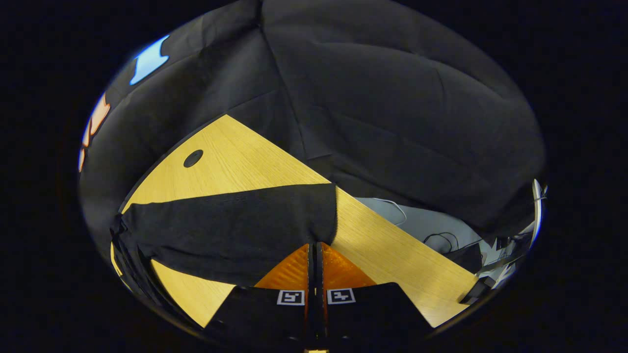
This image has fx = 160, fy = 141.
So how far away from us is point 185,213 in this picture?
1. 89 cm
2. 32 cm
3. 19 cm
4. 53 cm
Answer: 3
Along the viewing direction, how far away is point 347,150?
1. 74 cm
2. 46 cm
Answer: 1
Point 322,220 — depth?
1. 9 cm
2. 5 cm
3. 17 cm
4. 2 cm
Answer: 3
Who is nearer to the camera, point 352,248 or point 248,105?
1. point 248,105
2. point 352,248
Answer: 2
